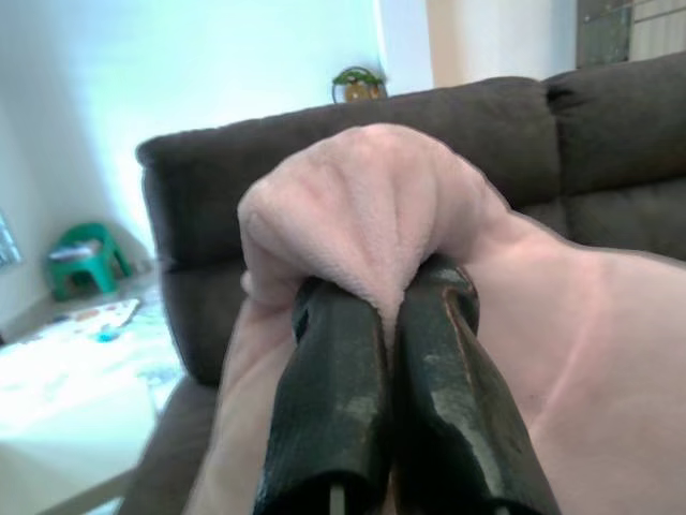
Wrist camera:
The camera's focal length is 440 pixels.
<question>At what distance from the camera does the spot at pixel (600, 126) appear, in millimeters? Roughly is fine.</question>
<answer>751 millimetres</answer>
<question>Note to self: check how much farther the spot at pixel (482, 112) is from the camera than the spot at pixel (510, 310). Use millimeters. Roughly is fine.</question>
<answer>606 millimetres</answer>
<question>How far away from the viewer does the spot at pixel (619, 451) sit, in millimeters? Roughly is fine.</question>
<answer>87 millimetres</answer>
<question>How far is the spot at pixel (586, 473) from where the picture was taken, in millimeters? Roughly is fine.</question>
<answer>86 millimetres</answer>
<question>Estimate the distance between the camera and the spot at pixel (390, 137). Use millimeters. Roughly is fine.</question>
<answer>92 millimetres</answer>
<question>Next, the distance between the spot at pixel (586, 473) and the spot at pixel (482, 112). Use millimeters. Roughly is fine.</question>
<answer>708 millimetres</answer>
<question>Give me the depth of the spot at pixel (506, 343). Use millimeters. Roughly is fine.</question>
<answer>103 millimetres</answer>
<question>What's the length of the vector from the spot at pixel (506, 343) to the spot at pixel (390, 137), in millimeters? Roughly is fine.</question>
<answer>56 millimetres</answer>
